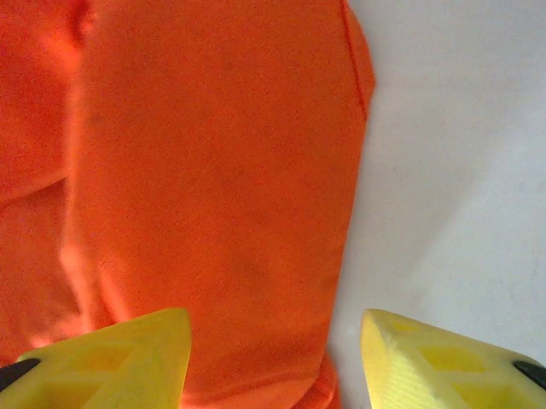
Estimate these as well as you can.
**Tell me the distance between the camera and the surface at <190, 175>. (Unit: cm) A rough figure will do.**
16

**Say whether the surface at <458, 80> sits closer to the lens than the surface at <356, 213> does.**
Yes

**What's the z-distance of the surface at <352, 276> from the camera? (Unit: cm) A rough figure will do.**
18

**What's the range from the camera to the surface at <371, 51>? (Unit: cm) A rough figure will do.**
15

